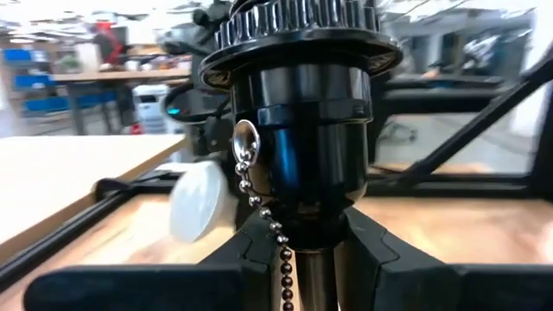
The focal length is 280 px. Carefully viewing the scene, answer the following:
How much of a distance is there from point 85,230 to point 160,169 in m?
0.21

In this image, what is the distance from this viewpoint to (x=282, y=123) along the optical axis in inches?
2.87

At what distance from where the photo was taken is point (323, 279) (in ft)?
0.27

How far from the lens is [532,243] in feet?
1.18

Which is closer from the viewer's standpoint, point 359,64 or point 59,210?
point 359,64

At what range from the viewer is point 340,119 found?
0.242 feet

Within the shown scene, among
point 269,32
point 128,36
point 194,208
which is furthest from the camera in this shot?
point 128,36

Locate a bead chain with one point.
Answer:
(263, 211)

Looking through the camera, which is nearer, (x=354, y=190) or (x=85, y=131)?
(x=354, y=190)

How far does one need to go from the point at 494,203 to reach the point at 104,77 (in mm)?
2674

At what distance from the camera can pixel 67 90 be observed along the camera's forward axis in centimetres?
245.2

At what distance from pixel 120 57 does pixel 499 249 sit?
2892 millimetres

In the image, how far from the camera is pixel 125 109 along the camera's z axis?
3033 mm

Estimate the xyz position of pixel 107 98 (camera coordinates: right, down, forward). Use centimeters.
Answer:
(-188.4, -64.6, 304.8)

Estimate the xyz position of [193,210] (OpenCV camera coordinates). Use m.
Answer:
(-0.087, 0.054, 0.287)

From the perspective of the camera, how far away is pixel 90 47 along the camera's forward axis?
242.5 cm

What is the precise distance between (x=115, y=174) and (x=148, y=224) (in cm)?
26.7

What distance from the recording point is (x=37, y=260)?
346 millimetres
